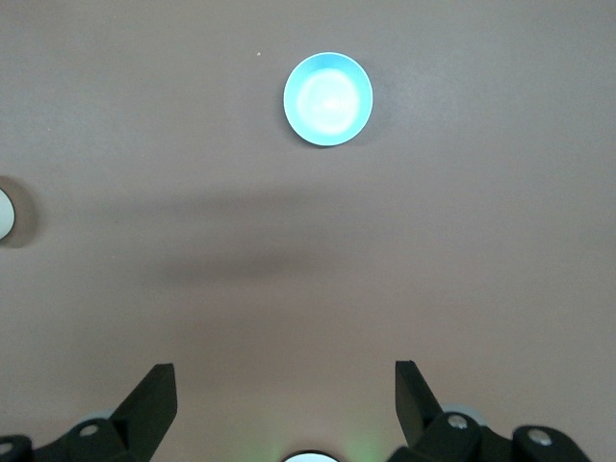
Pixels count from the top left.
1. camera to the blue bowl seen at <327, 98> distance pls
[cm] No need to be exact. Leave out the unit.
54
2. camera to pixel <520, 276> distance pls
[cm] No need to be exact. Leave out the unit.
58
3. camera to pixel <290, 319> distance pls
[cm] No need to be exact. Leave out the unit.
62
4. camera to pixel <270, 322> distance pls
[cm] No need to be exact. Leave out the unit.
62
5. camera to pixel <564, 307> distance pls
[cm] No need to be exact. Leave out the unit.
59
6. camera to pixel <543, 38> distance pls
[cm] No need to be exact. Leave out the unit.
51
